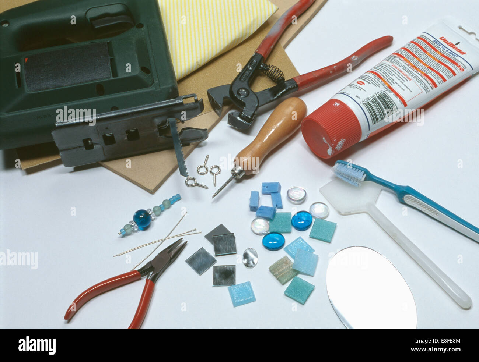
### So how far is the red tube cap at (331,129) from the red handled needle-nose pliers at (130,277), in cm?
22.1 cm

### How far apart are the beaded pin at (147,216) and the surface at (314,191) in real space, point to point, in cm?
15.8 cm

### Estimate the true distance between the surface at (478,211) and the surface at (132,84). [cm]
34.0 cm

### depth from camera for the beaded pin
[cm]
58.8 cm

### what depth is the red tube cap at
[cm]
58.9 cm

